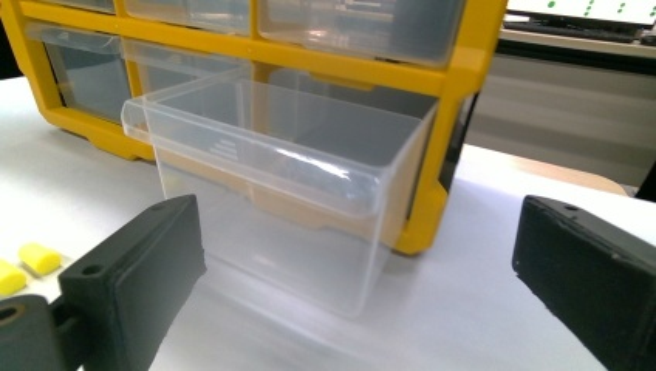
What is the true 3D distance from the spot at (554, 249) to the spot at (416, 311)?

Roughly 11.9 cm.

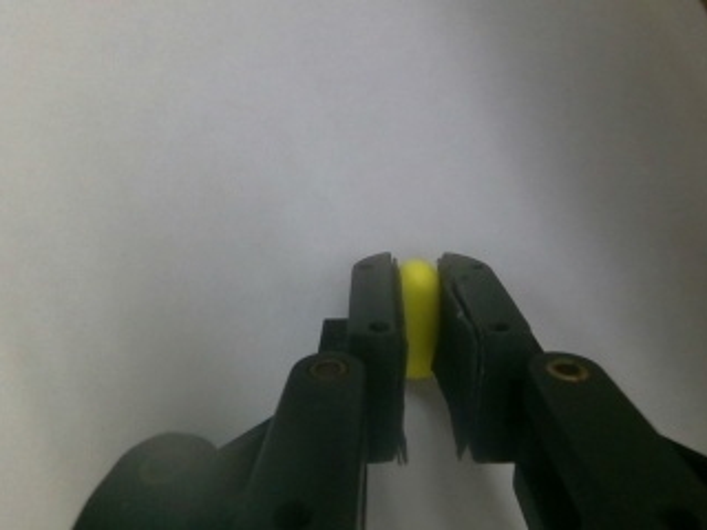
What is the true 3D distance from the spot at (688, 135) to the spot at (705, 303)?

Roughly 4.5 cm.

